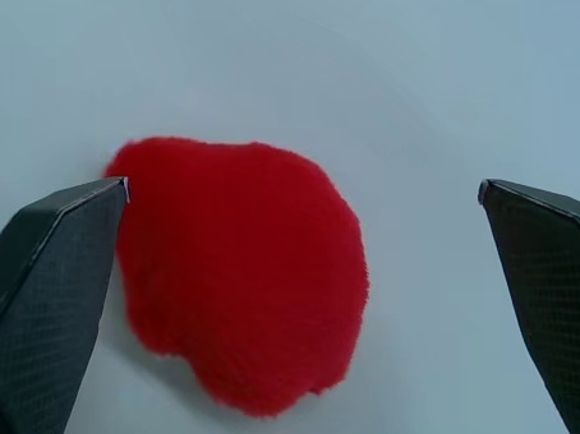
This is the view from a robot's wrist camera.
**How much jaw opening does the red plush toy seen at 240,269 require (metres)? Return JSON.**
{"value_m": 0.06}

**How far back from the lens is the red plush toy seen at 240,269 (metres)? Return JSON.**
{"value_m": 0.11}

